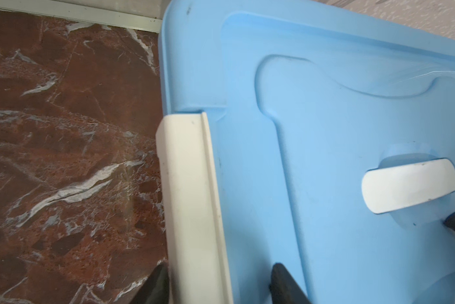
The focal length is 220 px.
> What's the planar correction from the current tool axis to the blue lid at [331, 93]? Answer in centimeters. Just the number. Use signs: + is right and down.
[7.0, -5.6]
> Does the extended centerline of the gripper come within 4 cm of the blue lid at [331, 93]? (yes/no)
no
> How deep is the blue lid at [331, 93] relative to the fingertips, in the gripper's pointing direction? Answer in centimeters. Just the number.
7.4
